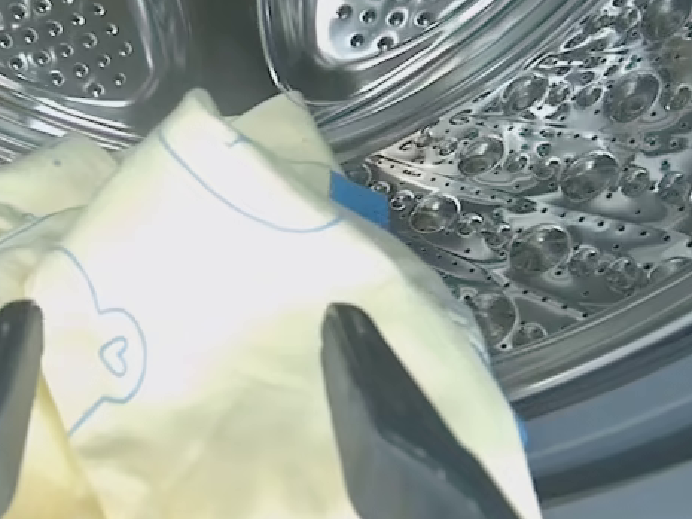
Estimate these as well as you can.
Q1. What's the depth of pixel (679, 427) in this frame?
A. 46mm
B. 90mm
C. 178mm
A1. C.

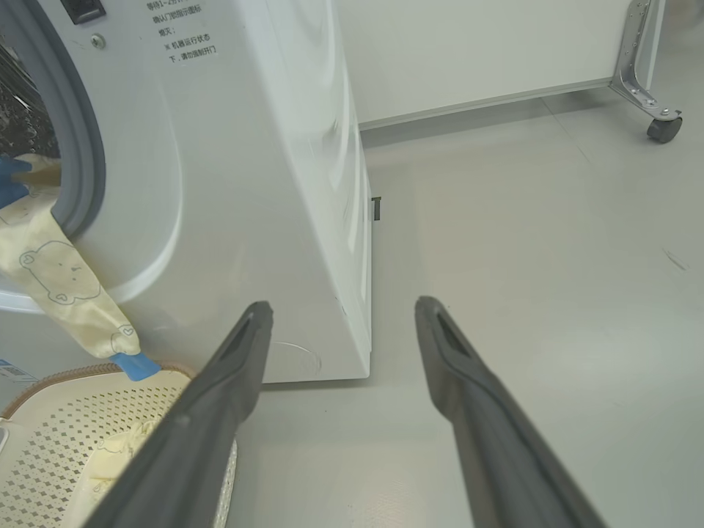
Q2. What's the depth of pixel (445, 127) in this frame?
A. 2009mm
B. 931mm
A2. B.

